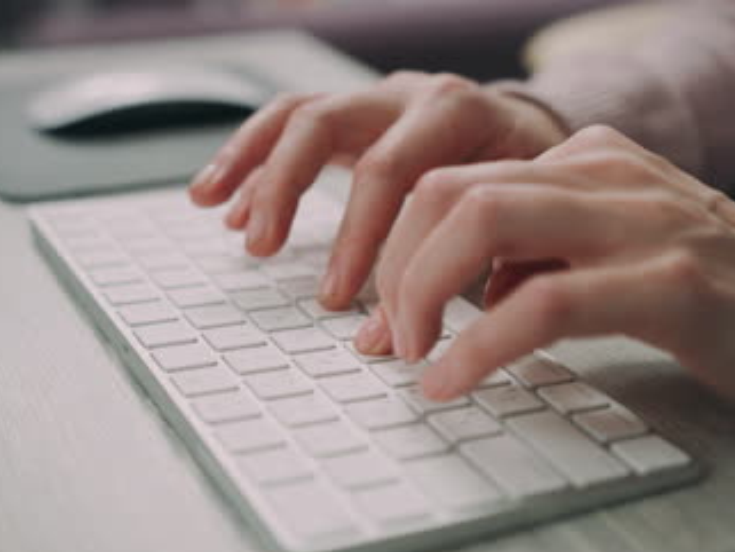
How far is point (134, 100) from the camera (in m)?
0.87
